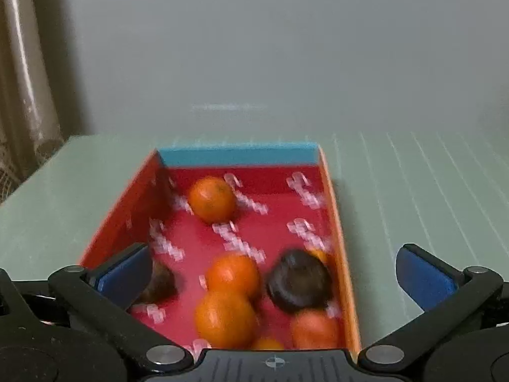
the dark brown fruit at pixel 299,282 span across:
0.044 meters
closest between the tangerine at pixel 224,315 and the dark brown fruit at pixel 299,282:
The tangerine
